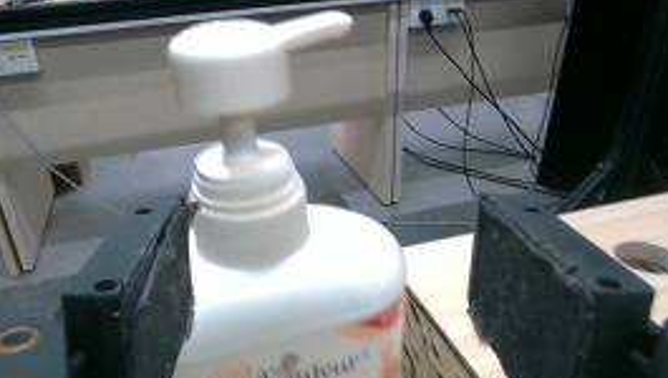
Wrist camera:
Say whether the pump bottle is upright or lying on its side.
Upright
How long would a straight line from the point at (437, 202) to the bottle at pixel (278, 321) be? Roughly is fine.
Approx. 1.8 m
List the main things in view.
White pump bottle, black gripper jaws, wooden tabletop, black cables, wall sockets
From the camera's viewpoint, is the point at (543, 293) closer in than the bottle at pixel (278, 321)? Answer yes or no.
Yes
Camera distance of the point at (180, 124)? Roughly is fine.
Approx. 1.5 m
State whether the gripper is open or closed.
The gripper is open.
